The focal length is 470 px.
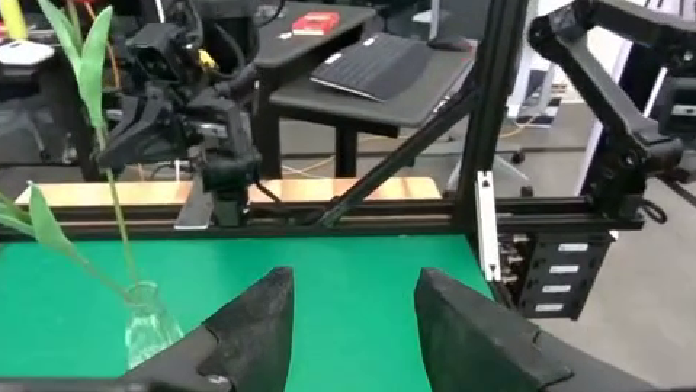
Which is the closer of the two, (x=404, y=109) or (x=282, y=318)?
(x=282, y=318)

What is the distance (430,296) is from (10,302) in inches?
26.61

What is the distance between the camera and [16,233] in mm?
683

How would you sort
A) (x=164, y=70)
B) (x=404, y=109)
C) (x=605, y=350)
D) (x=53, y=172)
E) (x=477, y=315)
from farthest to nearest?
(x=53, y=172), (x=605, y=350), (x=404, y=109), (x=164, y=70), (x=477, y=315)

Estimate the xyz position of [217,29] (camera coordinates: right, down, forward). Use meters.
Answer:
(-0.134, -0.169, 0.474)

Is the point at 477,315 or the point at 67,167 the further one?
the point at 67,167

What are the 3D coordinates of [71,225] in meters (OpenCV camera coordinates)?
(-0.436, 0.047, 0.709)

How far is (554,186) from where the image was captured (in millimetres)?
2396

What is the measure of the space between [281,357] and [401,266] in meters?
0.60

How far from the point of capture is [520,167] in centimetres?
256.6

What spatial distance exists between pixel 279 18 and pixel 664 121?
37.64 inches

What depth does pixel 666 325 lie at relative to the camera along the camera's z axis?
5.461 ft

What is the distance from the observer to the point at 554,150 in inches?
107.99

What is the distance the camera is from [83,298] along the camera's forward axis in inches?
23.29

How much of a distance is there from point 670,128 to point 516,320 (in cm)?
73.7

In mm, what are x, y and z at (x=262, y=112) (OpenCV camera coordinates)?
(-201, -194, 1088)

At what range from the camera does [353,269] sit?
2.168 feet

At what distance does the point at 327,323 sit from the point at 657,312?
1617mm

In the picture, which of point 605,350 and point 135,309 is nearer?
point 135,309

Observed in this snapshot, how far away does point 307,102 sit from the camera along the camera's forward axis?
1.03 meters

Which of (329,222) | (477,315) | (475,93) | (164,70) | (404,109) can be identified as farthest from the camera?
(404,109)

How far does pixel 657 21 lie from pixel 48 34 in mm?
2258

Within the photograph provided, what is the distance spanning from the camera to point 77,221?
722 millimetres
